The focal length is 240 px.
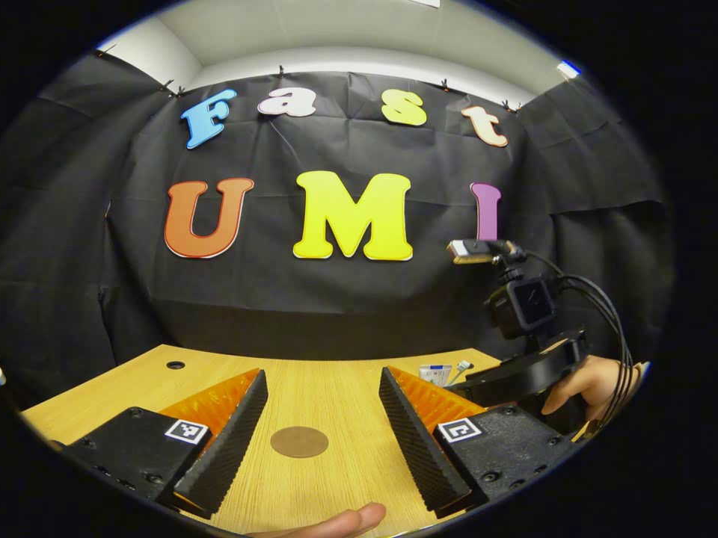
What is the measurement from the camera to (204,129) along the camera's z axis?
58.1 centimetres

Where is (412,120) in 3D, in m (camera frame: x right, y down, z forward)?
(0.229, -0.638, 0.732)

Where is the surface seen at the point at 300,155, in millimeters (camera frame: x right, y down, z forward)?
(-168, -400, 646)

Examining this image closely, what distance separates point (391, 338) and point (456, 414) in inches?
24.84

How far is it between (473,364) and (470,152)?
0.86 m

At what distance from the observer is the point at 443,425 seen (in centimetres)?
6.7

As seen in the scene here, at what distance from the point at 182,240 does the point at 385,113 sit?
0.85m

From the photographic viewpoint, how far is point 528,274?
27.56 inches

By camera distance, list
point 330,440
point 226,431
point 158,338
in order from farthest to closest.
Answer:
1. point 158,338
2. point 330,440
3. point 226,431

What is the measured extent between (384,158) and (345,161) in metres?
0.13

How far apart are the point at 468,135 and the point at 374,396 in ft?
3.56

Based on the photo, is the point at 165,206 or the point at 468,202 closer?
the point at 165,206

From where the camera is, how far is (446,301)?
0.72 meters

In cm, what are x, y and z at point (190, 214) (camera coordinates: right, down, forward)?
(-48.9, -19.2, 55.9)

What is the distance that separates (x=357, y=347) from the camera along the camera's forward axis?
666mm

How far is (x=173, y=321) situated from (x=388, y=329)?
0.65 m

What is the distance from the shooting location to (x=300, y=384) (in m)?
0.47

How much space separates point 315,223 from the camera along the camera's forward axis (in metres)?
0.64

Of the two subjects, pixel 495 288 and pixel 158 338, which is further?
pixel 495 288

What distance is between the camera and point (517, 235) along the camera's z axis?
2.440 feet

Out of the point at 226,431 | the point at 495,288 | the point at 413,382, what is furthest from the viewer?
the point at 495,288

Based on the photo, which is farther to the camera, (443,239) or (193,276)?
(443,239)

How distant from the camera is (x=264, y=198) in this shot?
2.038 feet
